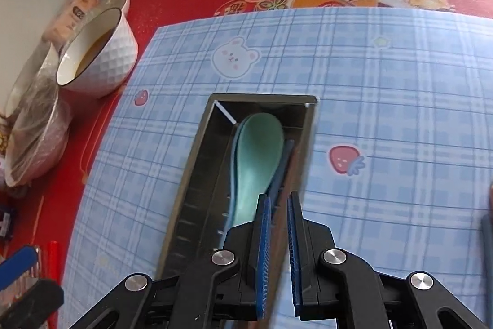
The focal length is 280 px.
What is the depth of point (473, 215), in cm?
16.5
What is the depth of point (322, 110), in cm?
24.4
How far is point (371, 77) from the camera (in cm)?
24.3
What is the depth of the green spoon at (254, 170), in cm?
22.8
